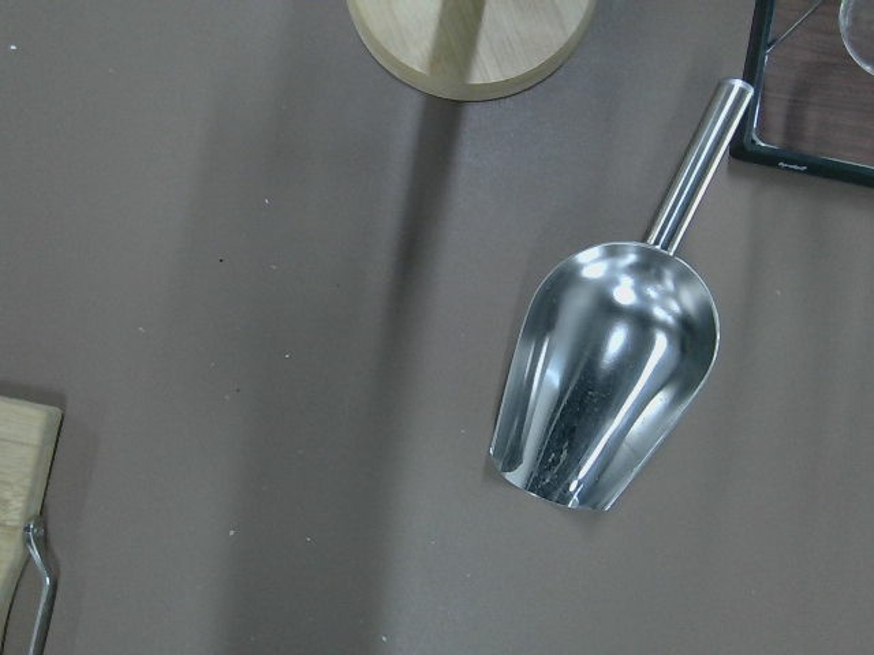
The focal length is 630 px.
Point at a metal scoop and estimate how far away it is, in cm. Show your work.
Position in the image: (615, 355)
Edge pixels: (582, 251), (717, 344)
Size in the image = sqrt((717 - 582)^2 + (344 - 251)^2) = 164 px
Actual size ≈ 8.3 cm
Depth = focal length * actual size / size in the image = 630 * 8.3 / 164 = 31.9 cm
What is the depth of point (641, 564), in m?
0.35
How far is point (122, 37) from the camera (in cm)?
38.2
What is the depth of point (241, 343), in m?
0.37
